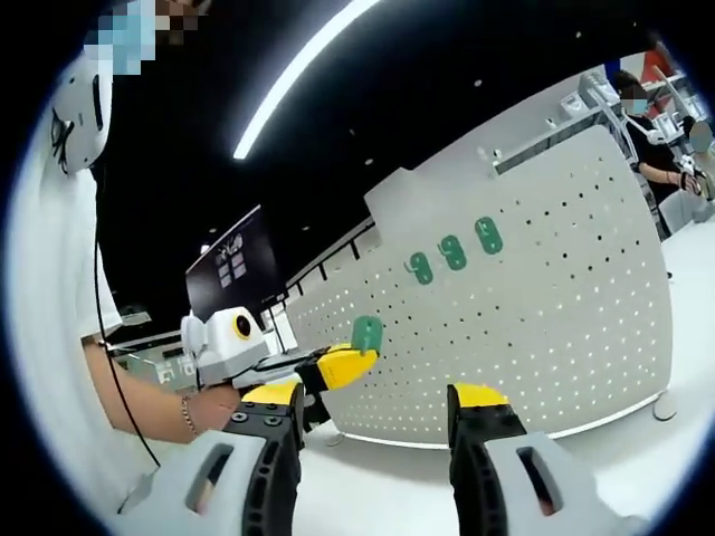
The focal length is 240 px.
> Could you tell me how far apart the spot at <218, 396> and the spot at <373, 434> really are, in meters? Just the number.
0.389
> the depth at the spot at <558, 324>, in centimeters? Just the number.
21.1
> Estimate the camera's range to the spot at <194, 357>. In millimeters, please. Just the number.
174
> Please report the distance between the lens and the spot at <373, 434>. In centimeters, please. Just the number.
43.5
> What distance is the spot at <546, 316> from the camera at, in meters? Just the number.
0.220
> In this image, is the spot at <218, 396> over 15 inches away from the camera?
no
